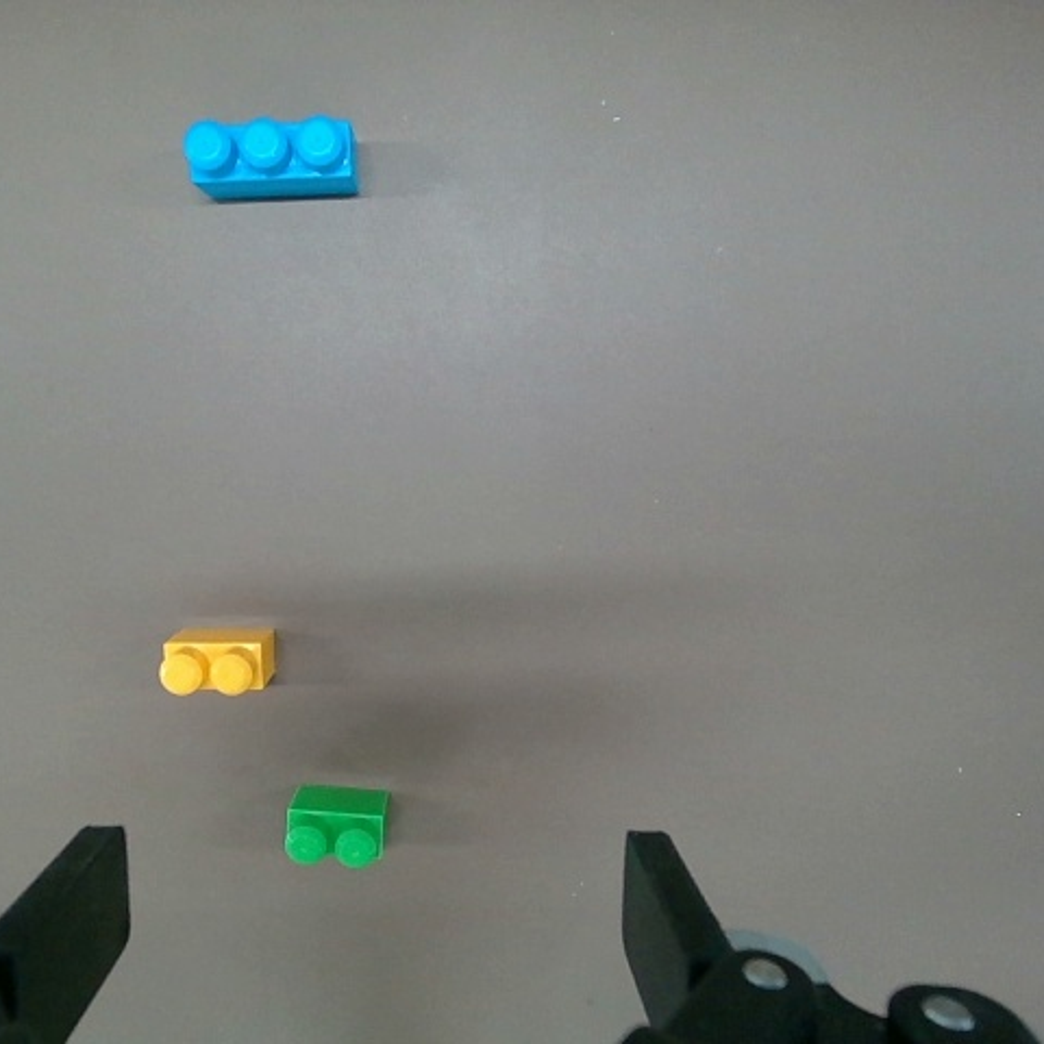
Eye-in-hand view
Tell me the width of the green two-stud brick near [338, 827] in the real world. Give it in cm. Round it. The true width of the green two-stud brick near [338, 827] is 6 centimetres.
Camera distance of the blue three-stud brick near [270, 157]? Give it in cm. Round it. The distance between the camera and the blue three-stud brick near [270, 157] comes out to 47 centimetres.
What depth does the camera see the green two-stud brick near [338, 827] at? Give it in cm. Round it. The distance between the camera and the green two-stud brick near [338, 827] comes out to 54 centimetres.
